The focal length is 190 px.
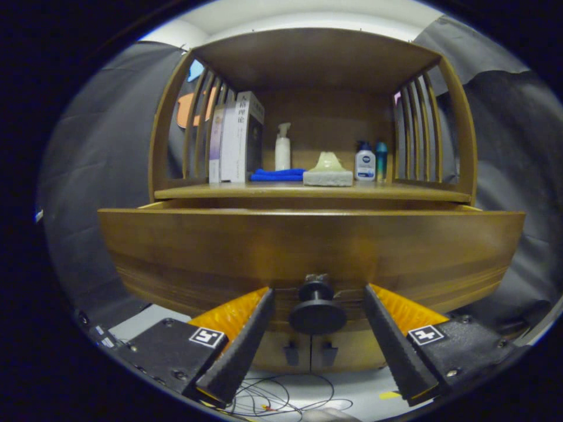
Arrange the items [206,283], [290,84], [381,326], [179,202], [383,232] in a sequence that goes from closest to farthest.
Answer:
[381,326] < [383,232] < [206,283] < [179,202] < [290,84]

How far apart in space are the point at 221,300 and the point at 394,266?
0.545ft

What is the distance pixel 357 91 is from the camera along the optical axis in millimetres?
473

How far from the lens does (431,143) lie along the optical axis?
1.020 ft

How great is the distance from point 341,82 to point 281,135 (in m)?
0.28

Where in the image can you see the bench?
(313, 190)

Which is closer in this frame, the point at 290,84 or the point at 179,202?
the point at 179,202

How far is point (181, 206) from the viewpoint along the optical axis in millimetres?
282

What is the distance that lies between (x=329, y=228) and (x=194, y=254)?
120 mm

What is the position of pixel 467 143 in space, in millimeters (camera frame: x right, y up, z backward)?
(291, 133, -169)

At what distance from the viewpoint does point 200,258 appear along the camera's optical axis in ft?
0.50

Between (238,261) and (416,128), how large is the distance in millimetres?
501

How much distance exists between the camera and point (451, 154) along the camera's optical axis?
1.980 feet

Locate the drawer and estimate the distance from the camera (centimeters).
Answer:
(313, 252), 13.7 centimeters

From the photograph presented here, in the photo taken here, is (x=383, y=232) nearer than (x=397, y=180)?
Yes

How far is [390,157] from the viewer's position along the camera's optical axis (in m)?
0.51

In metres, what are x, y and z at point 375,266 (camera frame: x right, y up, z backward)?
(0.074, -0.052, -0.133)

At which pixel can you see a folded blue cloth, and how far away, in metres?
(277, 173), 0.436 metres

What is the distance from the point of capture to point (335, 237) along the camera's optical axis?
131 mm

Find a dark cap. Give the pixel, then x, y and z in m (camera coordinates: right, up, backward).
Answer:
(363,146), at (0.238, 0.225, -0.497)

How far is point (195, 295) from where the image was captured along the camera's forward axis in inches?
6.56
